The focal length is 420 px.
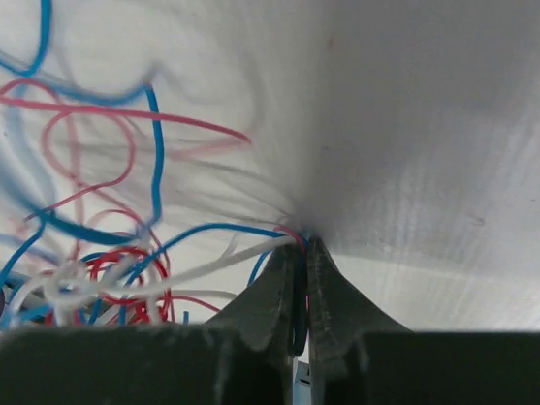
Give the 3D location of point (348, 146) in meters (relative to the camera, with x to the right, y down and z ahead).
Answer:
(0.019, -0.013, 0.098)

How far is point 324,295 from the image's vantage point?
0.091m

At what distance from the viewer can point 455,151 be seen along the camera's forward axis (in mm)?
87

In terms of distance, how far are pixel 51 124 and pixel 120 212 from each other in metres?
0.056

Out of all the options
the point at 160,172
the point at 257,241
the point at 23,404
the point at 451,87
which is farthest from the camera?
the point at 257,241

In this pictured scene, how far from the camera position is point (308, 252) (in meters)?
0.126

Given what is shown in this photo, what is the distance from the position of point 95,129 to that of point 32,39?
0.033 m

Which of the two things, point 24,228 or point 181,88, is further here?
point 24,228

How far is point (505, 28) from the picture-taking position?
0.061m

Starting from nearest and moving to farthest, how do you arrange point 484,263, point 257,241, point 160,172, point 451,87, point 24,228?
1. point 451,87
2. point 484,263
3. point 160,172
4. point 257,241
5. point 24,228

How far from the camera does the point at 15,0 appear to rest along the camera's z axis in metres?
0.097

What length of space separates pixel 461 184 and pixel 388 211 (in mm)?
25

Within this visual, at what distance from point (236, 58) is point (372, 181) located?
1.80 inches

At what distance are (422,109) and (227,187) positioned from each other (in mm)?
73

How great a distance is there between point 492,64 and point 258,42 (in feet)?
0.142

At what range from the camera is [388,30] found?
0.225 feet

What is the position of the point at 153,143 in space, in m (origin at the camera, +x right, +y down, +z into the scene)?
(-0.035, -0.018, 0.130)

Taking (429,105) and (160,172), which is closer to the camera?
(429,105)

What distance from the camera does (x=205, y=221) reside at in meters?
0.166

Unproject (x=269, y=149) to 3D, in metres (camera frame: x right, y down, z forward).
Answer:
(0.000, -0.014, 0.111)

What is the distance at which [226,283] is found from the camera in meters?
0.218

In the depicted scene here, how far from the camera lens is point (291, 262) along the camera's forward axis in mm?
116

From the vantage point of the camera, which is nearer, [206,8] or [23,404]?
[23,404]
